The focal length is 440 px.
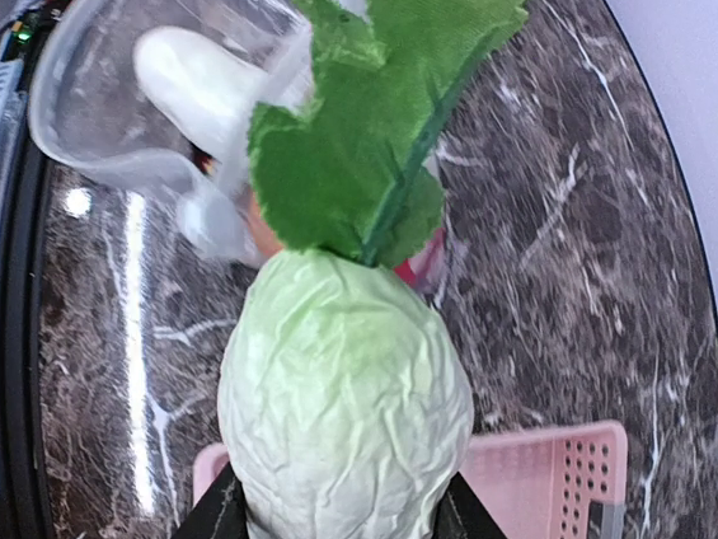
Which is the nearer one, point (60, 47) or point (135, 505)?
point (60, 47)

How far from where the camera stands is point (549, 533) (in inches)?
12.35

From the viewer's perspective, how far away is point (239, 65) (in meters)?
0.207

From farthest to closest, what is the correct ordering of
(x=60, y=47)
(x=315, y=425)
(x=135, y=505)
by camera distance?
(x=135, y=505) → (x=60, y=47) → (x=315, y=425)

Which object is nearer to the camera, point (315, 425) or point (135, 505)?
point (315, 425)

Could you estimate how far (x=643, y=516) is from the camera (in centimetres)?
33.4

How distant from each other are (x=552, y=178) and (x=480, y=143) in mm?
82

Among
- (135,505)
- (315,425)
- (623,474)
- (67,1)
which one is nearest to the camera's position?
(315,425)

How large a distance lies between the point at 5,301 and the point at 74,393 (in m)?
0.109

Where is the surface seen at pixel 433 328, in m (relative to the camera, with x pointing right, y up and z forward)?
(0.013, -0.010, 0.074)

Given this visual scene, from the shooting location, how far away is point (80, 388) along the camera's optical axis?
0.965ft

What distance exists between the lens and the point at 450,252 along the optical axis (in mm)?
367

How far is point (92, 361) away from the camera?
11.84 inches

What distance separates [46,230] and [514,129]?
460 mm

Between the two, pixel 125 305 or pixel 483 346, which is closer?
pixel 125 305

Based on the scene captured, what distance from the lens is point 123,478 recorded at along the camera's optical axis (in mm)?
283

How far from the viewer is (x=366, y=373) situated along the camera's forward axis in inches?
2.61

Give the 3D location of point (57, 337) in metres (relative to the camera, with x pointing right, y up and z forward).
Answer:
(-0.250, -0.059, 0.300)

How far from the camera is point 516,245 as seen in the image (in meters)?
0.378

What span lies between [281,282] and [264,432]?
0.026 meters

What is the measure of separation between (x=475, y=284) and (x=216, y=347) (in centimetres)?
21.9

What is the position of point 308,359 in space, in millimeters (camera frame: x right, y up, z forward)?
(-8, -14, 67)
